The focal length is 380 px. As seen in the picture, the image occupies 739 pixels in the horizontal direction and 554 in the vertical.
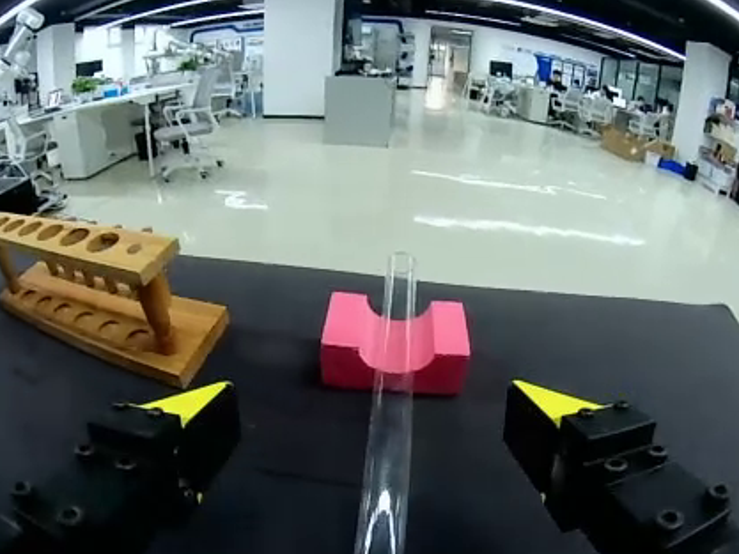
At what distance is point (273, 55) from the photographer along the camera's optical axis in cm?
420.5

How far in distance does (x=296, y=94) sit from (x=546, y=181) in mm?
3331

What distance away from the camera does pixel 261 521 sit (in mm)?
138

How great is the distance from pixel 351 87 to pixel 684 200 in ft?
13.344

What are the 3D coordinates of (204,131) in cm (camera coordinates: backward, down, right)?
(-266.2, -115.7, -134.5)

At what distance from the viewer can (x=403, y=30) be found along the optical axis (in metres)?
5.007

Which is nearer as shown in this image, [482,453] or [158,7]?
[482,453]

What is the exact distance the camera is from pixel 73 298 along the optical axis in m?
0.231

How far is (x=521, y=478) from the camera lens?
0.524ft

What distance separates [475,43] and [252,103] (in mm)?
3673

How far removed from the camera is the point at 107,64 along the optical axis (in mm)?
4584

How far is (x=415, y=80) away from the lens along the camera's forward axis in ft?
17.681

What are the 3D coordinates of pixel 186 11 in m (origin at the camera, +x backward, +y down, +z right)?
(-4.633, -4.473, -3.192)

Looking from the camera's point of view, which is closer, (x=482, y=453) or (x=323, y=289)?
(x=482, y=453)

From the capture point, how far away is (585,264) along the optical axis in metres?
1.975

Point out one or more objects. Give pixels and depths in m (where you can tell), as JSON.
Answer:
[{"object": "clear glass test tube", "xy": [387, 430]}, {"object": "pink block", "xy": [397, 344], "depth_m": 0.211}]

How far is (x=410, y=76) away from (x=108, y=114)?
4.457m

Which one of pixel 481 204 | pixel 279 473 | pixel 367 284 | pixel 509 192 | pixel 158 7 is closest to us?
pixel 279 473
